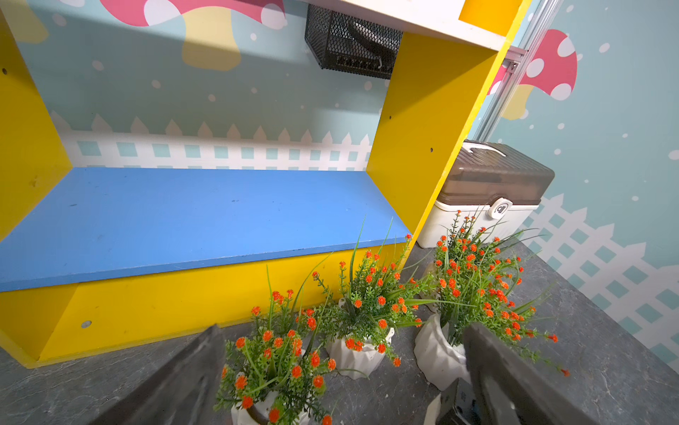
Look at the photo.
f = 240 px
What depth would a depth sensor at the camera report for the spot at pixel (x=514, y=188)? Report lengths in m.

~0.555 m.

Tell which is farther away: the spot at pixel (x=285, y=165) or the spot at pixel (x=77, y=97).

The spot at pixel (x=285, y=165).

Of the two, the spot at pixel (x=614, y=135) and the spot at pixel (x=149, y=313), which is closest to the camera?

The spot at pixel (x=149, y=313).

